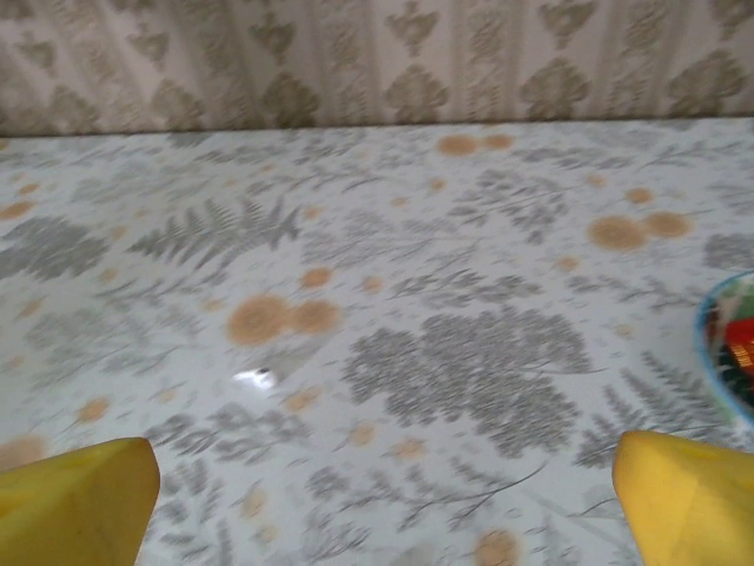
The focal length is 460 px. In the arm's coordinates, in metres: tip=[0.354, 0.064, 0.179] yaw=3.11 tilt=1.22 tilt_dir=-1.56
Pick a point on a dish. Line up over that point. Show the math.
Dish: at (703, 336)
Spot straight below the gripper: below the image
Gap right in the image ≈ 0.153 m
Gap up in the image ≈ 0.101 m
Image right, in the arm's axes = (cos(yaw), sin(yaw)) = (cos(3.11), sin(3.11)) = (-1.000, 0.032)
Image up, in the arm's axes = (-sin(yaw), cos(yaw)) = (-0.032, -1.000)
Move = gap right × image right + gap up × image up = 0.153 × (-1.000, 0.032) + 0.101 × (-0.032, -1.000) = (-0.156, -0.096) m
Target = tip + move = (0.354, 0.064) + (-0.156, -0.096) = (0.198, -0.032) m
Length of the move = √((-0.156)² + (-0.096)²) = 0.183 m
Already lined up (within 0.02 m)? 0.183 ≥ 0.02, so no
